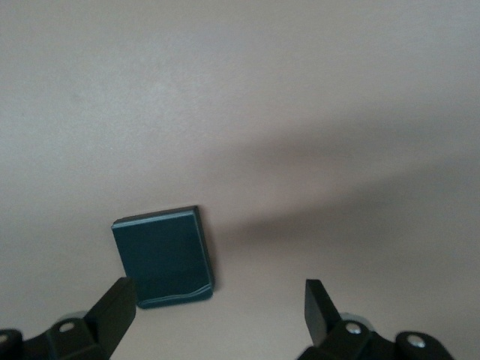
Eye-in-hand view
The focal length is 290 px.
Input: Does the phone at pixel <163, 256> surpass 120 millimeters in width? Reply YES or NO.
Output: NO
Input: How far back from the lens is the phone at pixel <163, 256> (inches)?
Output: The camera is 9.6 inches from the phone at pixel <163, 256>.
